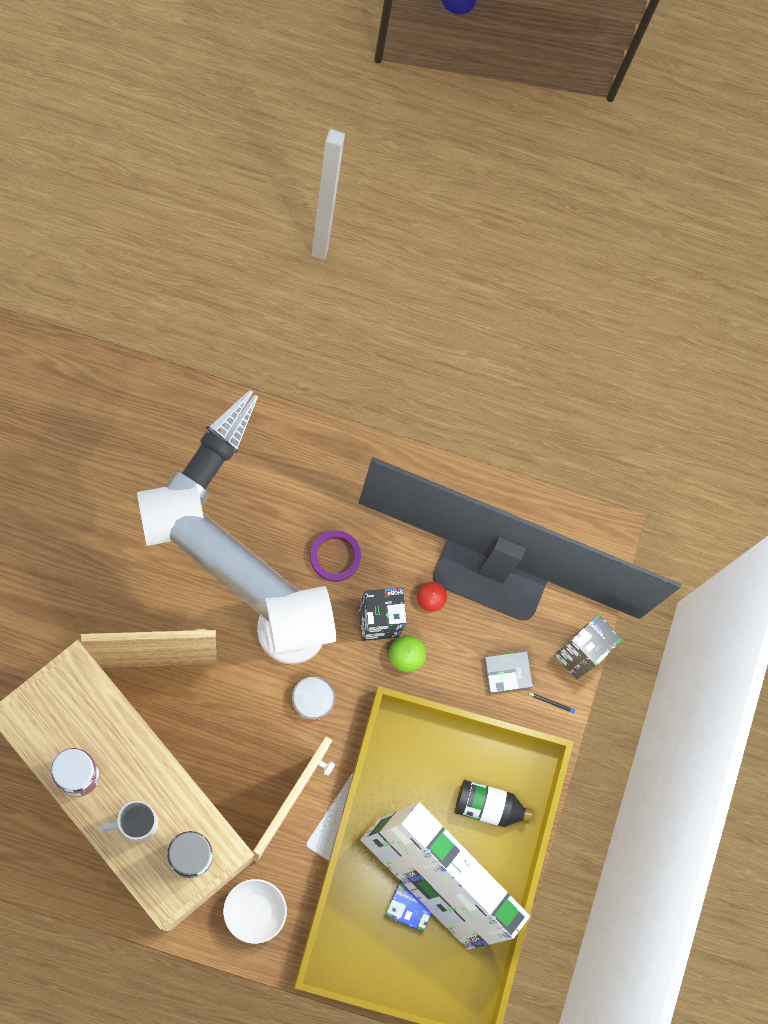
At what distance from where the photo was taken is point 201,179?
199.50 inches

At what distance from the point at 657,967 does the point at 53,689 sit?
1248 millimetres

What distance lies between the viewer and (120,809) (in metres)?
3.632

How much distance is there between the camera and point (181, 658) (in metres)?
3.969

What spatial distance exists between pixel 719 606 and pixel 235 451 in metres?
1.159

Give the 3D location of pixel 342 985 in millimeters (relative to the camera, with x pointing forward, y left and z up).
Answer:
(3963, 81, -919)

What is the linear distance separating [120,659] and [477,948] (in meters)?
0.897

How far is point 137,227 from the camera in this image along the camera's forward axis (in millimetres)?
5030

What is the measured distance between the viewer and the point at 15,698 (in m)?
3.658

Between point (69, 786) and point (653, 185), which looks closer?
point (69, 786)

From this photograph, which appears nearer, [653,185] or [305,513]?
[305,513]

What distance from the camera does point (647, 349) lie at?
5064 millimetres

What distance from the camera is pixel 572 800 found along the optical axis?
15.824 ft

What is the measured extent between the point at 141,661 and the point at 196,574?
227 millimetres

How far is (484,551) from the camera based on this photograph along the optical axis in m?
4.053

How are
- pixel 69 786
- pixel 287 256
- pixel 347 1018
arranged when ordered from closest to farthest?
1. pixel 69 786
2. pixel 347 1018
3. pixel 287 256

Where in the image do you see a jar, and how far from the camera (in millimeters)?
[190,854], 3515 millimeters

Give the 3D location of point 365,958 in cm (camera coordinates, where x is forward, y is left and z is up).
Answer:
(397.7, 3.6, -86.9)
